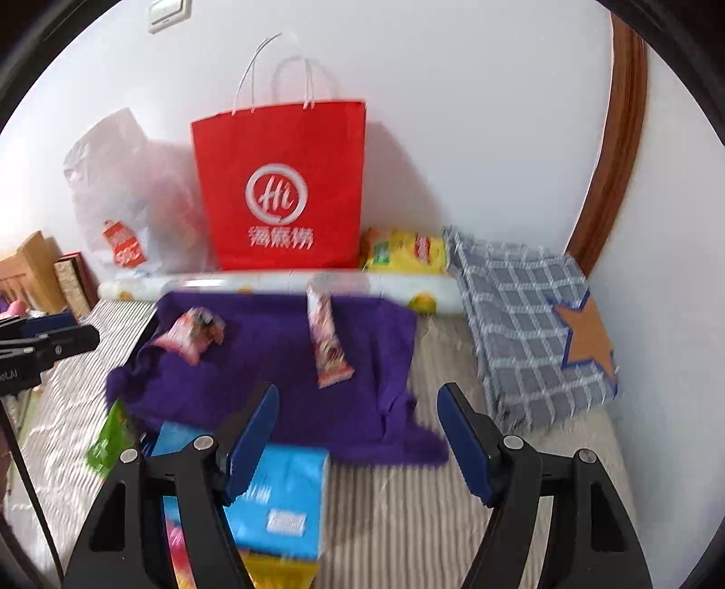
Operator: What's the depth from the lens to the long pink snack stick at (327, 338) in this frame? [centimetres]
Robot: 31.8 centimetres
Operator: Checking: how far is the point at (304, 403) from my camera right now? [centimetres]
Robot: 28.5 centimetres
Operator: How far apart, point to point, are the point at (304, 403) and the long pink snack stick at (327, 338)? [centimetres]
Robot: 7.9 centimetres
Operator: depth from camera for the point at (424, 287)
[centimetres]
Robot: 38.1 centimetres
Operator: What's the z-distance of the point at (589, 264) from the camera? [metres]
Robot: 0.432 metres
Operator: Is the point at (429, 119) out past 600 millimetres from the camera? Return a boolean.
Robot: false
